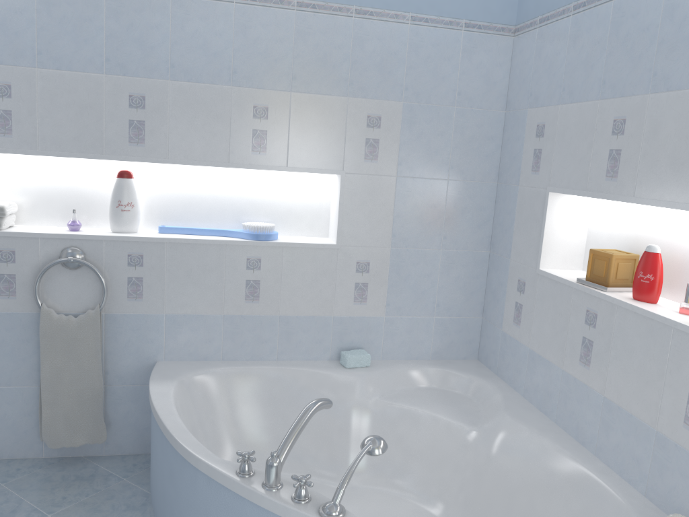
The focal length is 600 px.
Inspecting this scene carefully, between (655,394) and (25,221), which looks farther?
(25,221)

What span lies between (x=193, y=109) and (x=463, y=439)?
1767 millimetres

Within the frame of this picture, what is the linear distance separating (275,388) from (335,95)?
1.33m

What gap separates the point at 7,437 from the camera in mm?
2599

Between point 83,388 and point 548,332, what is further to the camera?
point 83,388

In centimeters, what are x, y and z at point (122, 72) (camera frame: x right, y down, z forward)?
(-91, -76, 243)

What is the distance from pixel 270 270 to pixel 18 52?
52.3 inches

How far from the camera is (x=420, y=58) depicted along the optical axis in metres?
2.67

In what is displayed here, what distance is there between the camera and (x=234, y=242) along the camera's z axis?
2.64 metres

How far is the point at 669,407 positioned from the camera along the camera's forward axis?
174 centimetres

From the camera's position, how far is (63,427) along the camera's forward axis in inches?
100

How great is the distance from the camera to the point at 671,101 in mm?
1770

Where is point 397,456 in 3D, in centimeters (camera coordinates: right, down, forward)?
(23, 85, 256)

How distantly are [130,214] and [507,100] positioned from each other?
1.79 metres

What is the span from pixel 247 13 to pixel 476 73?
3.46 ft

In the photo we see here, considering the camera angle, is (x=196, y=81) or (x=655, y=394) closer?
(x=655, y=394)

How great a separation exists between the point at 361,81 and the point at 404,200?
0.57m

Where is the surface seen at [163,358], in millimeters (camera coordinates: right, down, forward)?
(-813, 448, 2676)

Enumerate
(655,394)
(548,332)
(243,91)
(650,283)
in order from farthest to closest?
(243,91) → (548,332) → (650,283) → (655,394)

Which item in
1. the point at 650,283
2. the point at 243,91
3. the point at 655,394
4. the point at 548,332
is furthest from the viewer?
the point at 243,91

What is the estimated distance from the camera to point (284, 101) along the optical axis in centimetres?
258

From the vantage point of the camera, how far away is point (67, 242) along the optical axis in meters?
2.51

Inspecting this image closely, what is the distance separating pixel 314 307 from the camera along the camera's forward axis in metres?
2.78
